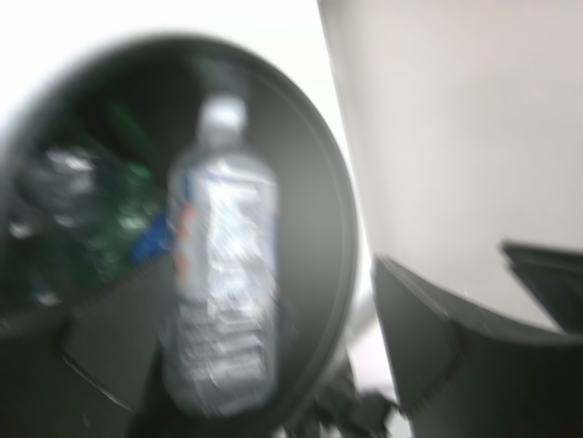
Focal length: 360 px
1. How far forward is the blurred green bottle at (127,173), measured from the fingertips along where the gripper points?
0.139 m.
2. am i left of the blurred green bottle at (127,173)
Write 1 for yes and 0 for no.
0
